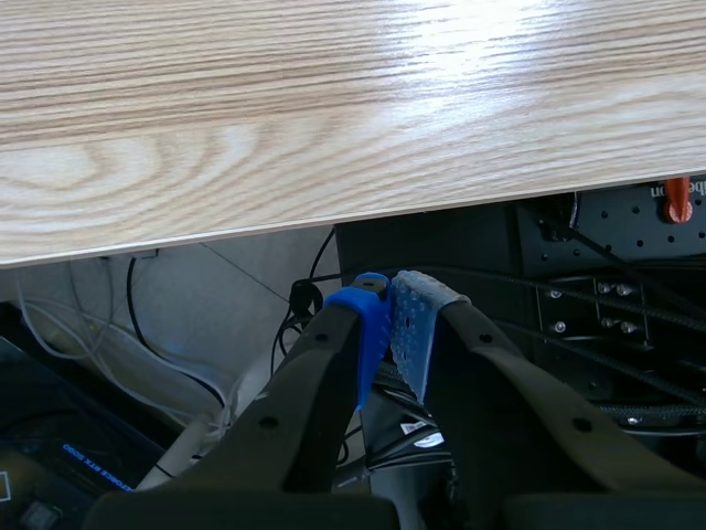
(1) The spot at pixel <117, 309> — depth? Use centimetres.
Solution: 85.1
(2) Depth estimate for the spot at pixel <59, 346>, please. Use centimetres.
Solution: 84.3
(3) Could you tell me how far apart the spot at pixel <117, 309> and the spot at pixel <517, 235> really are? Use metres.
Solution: 0.780
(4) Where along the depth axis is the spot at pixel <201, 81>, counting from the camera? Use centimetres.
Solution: 14.1
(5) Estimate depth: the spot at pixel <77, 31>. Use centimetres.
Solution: 13.7
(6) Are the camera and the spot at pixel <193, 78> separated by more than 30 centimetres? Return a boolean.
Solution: false
